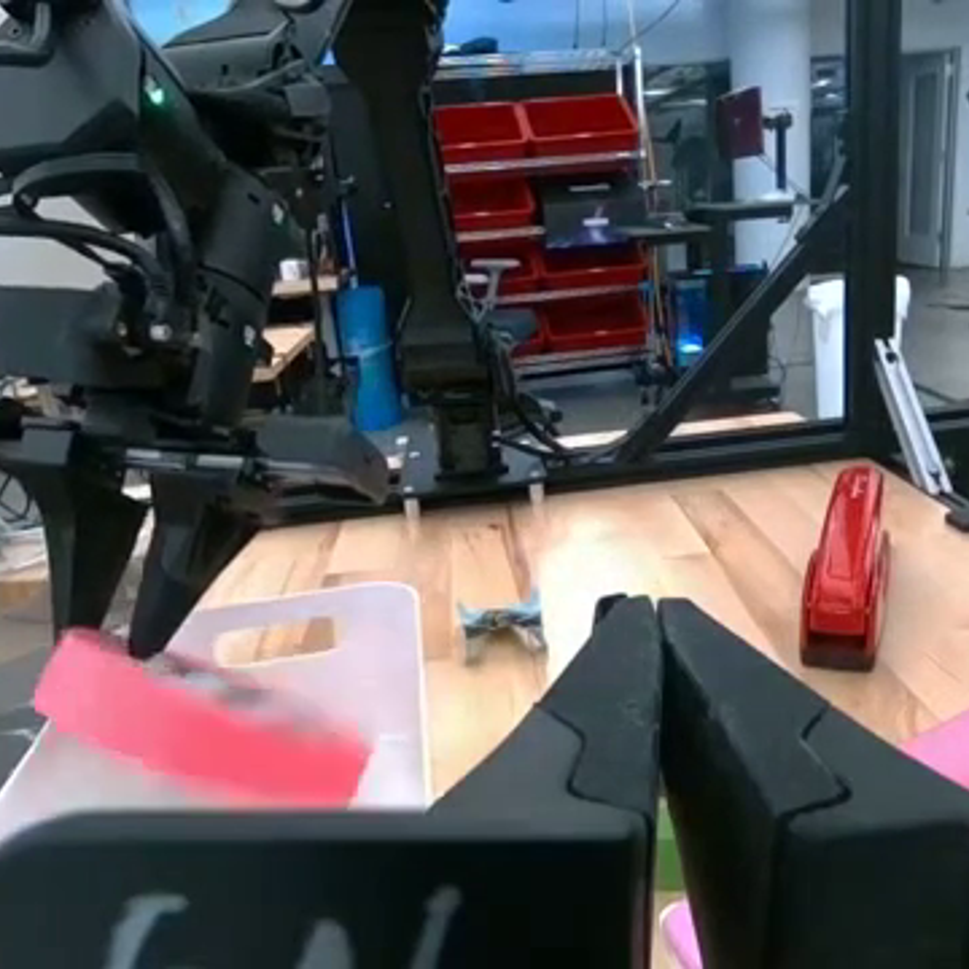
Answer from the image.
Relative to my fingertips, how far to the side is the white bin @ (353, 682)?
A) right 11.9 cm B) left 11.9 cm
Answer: B) left 11.9 cm
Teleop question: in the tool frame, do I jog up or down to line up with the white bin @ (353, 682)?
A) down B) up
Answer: A) down
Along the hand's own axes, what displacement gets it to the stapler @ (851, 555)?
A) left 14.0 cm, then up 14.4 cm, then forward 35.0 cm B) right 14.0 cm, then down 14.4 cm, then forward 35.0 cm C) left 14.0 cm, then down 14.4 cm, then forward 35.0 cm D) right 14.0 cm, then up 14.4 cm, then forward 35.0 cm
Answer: B) right 14.0 cm, then down 14.4 cm, then forward 35.0 cm
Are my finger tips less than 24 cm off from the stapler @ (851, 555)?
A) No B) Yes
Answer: A) No
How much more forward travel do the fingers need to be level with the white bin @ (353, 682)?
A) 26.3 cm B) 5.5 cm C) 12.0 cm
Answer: A) 26.3 cm
